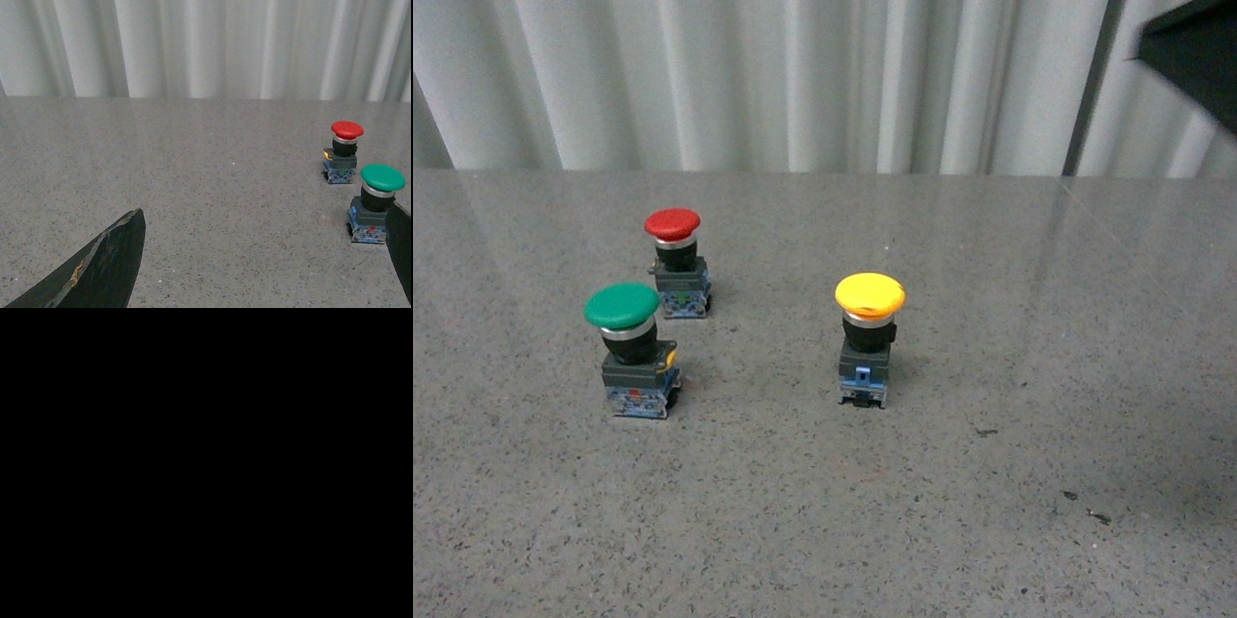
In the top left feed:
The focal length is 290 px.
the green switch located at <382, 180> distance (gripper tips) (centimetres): 20.5
